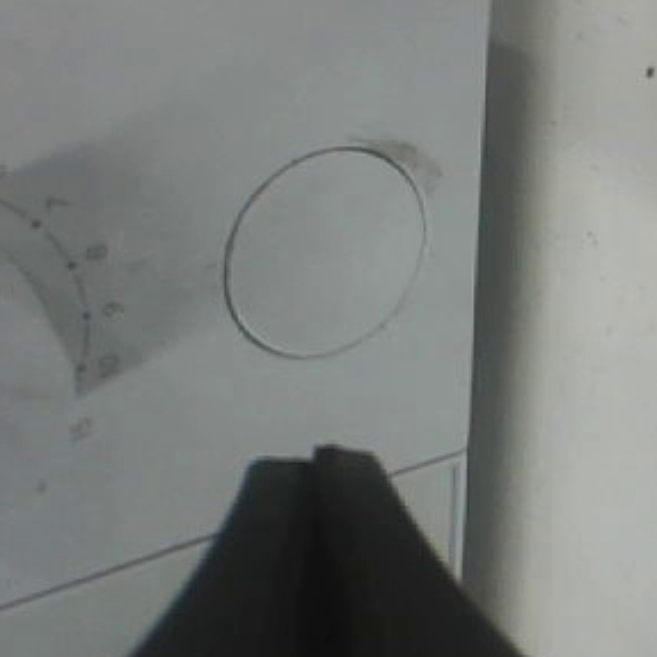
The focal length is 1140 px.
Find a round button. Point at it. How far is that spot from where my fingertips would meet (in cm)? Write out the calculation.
Where the fingertips would meet: pixel (309, 538), depth ≈ 12.0 cm
Round button: pixel (328, 252), depth ≈ 17.7 cm
Ahead = object depth - fingertip depth = 17.7 - 12.0 = 5.7 cm
Right of the fingertips ≈ 0.3 cm
Down from the fingertips ≈ -3.0 cm
Straight-line distance = √(ahead² + right² + down²) = √(5.7² + 0.3² + (-3.0)²) = 6.4 cm
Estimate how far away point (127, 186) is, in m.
0.16
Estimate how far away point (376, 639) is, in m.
0.08
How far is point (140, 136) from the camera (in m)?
0.16
